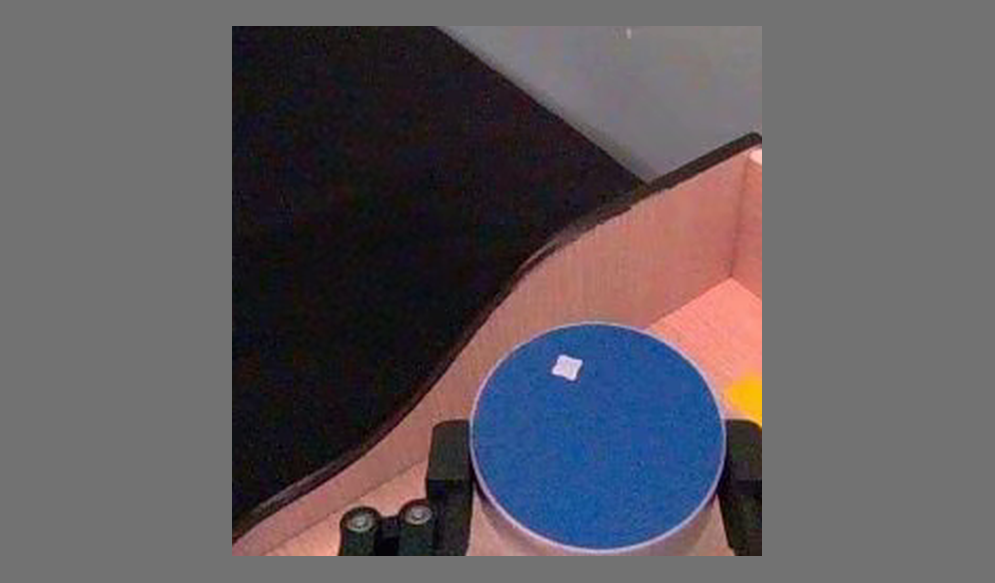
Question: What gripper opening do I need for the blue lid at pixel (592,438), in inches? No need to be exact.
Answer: approx. 2 in

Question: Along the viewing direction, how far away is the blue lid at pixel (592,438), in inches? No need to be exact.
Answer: approx. 6 in

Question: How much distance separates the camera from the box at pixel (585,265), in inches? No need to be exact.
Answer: approx. 9 in

